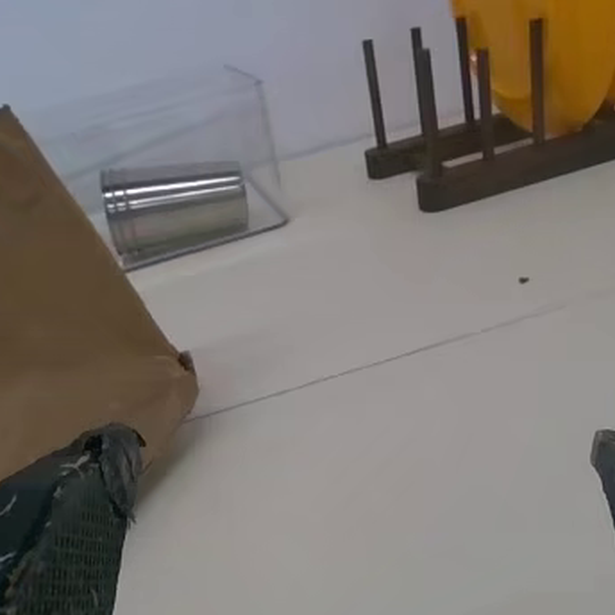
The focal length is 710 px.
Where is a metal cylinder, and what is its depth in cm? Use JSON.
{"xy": [168, 211], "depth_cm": 46.2}
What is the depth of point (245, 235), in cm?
47.7
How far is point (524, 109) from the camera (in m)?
0.477
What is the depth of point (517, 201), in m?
0.430
